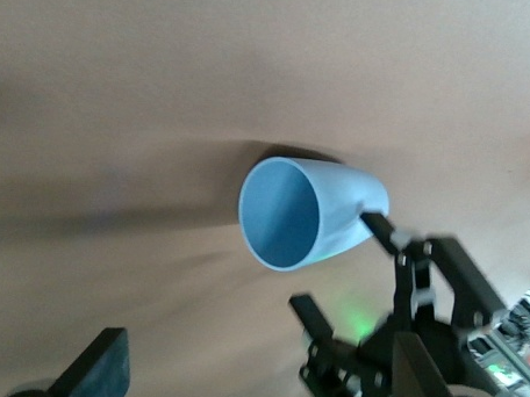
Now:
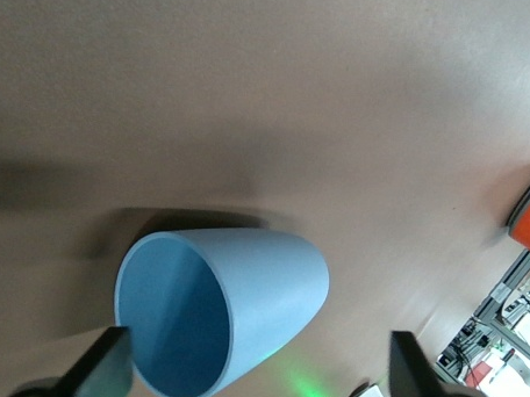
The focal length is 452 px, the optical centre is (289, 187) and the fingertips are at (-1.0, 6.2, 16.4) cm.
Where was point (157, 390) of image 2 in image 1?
[263, 260]
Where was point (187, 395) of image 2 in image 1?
[283, 264]
